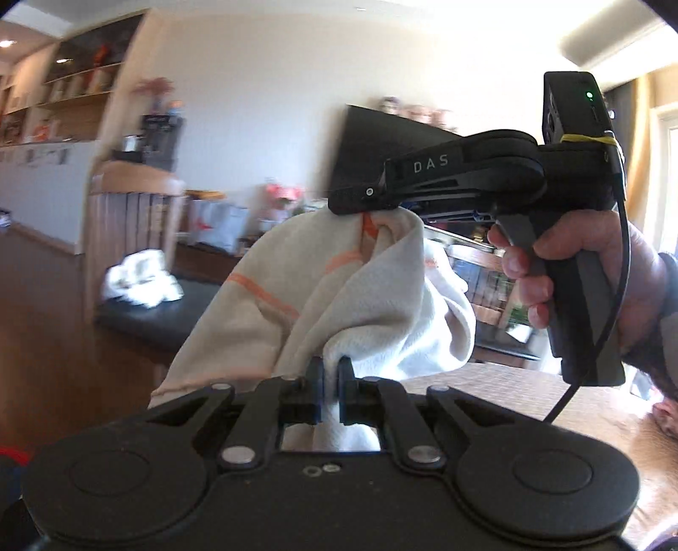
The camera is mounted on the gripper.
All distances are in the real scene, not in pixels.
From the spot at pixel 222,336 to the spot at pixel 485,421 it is 138 mm.
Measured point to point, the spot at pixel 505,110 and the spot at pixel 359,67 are 1061 mm apart.
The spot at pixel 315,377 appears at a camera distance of 113 mm.
